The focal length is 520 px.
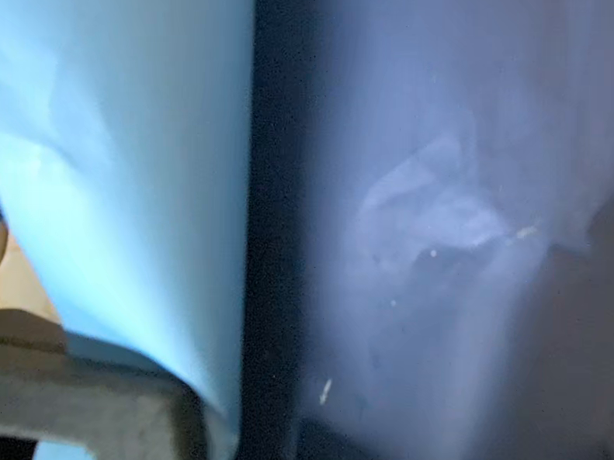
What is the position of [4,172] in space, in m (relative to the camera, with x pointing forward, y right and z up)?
(0.078, -0.036, 0.007)

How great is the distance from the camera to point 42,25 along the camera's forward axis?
72mm

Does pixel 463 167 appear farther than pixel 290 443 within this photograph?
No

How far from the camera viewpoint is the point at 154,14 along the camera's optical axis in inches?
2.82

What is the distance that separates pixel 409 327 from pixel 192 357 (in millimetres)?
32

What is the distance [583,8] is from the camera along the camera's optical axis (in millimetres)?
55

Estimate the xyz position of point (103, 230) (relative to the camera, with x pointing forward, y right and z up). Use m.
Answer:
(0.080, -0.025, 0.000)

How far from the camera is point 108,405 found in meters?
0.086

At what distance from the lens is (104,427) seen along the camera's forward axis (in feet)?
0.284

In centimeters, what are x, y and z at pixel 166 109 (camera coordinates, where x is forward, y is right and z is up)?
(7.4, -1.7, 1.5)

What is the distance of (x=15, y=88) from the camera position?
0.074 m

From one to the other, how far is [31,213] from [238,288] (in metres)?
0.027

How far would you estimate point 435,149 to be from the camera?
0.065m

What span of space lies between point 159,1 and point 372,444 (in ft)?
0.216

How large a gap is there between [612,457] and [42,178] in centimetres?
9.8

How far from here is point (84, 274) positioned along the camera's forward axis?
0.275 ft

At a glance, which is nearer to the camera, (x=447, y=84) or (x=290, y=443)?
(x=447, y=84)

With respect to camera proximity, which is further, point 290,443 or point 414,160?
point 290,443

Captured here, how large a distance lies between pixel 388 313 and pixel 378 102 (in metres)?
0.029

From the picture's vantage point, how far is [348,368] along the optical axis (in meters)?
0.085
